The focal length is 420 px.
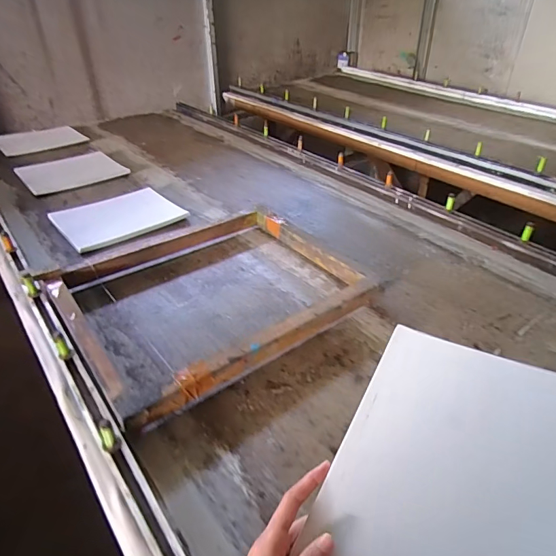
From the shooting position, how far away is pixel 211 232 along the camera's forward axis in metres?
0.956

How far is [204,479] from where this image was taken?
0.518 metres

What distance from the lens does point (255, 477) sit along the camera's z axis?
51.9cm

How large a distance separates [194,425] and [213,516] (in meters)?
0.127

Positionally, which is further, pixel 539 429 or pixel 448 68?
pixel 448 68

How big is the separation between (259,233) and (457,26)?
2.155m

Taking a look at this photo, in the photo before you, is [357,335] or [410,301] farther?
[410,301]

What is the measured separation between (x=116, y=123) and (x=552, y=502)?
192.5cm

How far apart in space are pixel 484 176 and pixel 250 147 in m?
0.778

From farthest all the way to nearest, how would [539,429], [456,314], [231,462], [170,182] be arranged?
[170,182] → [456,314] → [231,462] → [539,429]

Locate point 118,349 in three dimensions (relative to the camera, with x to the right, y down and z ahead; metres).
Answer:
(-0.266, 0.118, 0.702)

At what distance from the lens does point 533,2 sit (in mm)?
2079

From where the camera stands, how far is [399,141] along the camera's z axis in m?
1.503

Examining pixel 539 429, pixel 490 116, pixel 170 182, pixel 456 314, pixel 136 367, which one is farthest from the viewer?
pixel 490 116

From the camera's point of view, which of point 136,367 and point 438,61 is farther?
point 438,61

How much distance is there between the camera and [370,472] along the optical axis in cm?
34.3

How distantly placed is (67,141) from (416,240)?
1.341 m

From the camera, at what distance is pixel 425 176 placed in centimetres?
151.4

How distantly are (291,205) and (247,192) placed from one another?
0.154m

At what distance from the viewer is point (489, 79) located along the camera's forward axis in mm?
2334

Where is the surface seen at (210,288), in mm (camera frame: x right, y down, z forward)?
(-134, 21, 835)

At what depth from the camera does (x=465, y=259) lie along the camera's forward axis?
924mm

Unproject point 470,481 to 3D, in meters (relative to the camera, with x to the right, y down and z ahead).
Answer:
(0.152, 0.161, 0.334)
